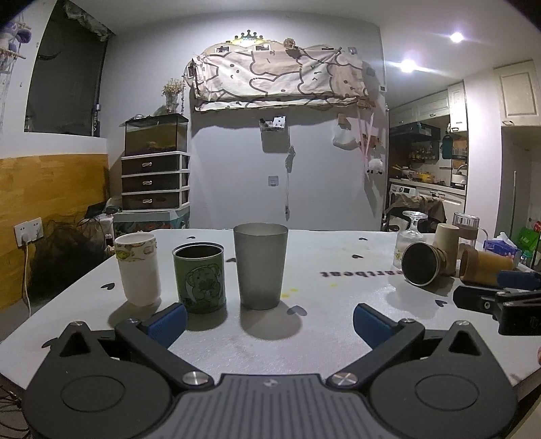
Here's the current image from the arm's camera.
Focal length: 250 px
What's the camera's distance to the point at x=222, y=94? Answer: about 115.8 centimeters
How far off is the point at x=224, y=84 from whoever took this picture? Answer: about 114.4 centimeters
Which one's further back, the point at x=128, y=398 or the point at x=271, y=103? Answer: the point at x=271, y=103
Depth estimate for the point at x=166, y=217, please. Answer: about 109.0 centimeters
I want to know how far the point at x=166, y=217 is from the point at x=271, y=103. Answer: about 79.5 centimeters
